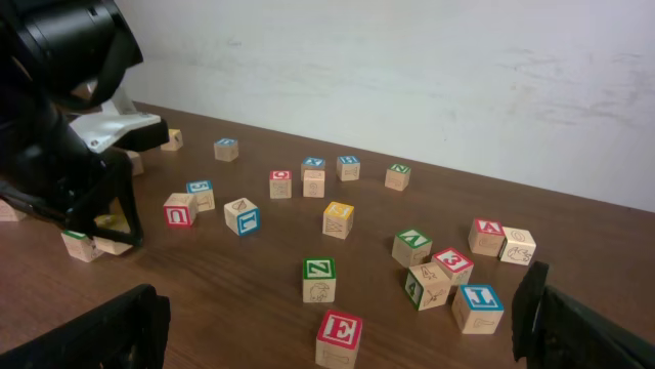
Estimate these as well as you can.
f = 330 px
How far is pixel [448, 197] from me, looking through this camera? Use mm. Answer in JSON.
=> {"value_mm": 515}
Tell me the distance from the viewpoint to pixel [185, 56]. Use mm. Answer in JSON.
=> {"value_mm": 759}
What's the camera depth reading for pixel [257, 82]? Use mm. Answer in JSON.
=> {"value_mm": 707}
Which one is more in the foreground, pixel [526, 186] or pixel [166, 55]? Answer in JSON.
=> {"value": "pixel [526, 186]"}
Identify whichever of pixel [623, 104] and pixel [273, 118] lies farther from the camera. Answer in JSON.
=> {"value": "pixel [273, 118]"}
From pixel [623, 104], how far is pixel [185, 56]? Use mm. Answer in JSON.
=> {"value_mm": 817}
